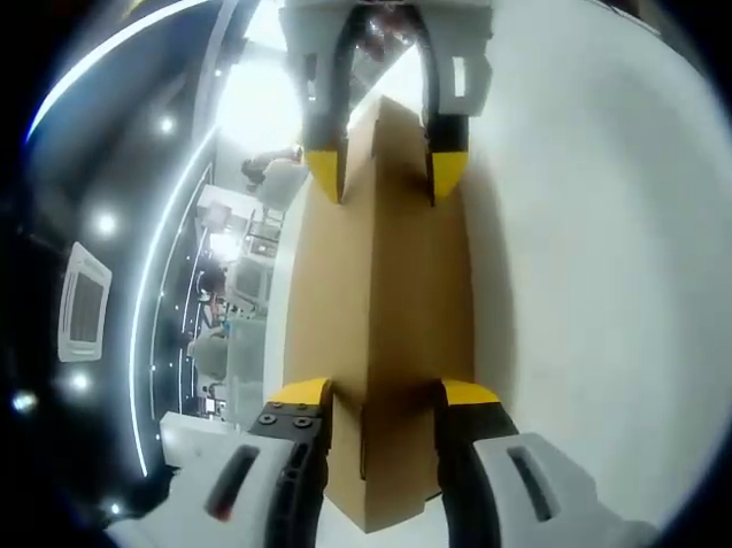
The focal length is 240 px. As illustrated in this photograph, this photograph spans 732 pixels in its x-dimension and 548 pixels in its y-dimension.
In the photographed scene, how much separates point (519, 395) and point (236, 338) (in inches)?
38.90

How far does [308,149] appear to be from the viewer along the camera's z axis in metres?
0.119

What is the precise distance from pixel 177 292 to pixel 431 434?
566.1cm

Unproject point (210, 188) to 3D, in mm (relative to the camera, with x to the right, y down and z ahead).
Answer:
(-3477, -1889, 4376)

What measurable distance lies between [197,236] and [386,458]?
18.754ft

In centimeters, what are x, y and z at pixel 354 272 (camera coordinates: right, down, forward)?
(-0.6, -0.1, 12.9)

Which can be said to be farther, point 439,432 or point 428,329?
point 428,329

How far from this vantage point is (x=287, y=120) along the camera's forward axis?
151.81 inches

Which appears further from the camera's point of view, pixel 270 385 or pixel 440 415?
pixel 270 385

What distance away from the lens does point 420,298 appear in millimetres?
131

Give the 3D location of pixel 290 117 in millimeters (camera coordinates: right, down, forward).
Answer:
(-1497, -3004, 3823)

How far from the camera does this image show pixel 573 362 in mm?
88

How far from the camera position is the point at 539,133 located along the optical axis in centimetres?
12.6

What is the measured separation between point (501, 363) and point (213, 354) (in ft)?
8.598

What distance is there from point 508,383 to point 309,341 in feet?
0.436

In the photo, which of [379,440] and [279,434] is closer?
[279,434]

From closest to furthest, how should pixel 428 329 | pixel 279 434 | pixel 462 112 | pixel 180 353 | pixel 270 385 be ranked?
pixel 279 434, pixel 462 112, pixel 428 329, pixel 270 385, pixel 180 353

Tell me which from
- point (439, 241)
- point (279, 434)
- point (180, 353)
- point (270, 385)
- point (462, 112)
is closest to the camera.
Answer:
point (279, 434)

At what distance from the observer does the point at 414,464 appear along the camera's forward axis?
10.0cm

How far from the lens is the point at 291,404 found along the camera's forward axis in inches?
3.26

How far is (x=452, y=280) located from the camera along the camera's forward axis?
5.89 inches

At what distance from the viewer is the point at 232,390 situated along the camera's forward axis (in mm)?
778

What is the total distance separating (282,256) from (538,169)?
2.782ft
